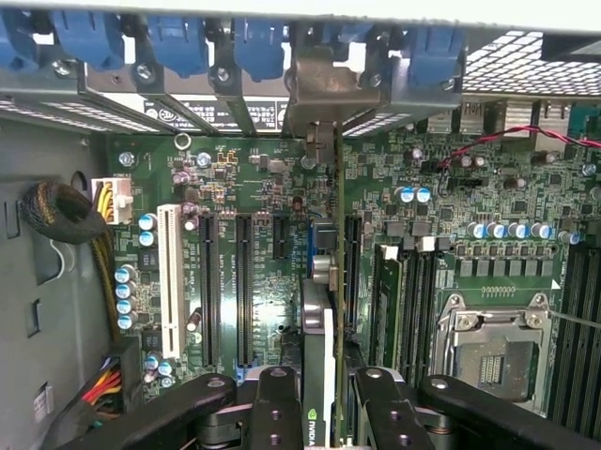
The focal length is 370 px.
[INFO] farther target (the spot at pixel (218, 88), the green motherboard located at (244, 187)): green motherboard located at (244, 187)
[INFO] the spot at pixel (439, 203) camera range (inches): 8.6
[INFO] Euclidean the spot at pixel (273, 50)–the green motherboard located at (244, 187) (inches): 5.0
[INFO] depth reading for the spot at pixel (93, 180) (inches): 7.1
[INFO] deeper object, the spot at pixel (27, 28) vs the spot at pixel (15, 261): spot at pixel (15, 261)
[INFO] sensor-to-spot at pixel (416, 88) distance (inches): 3.9
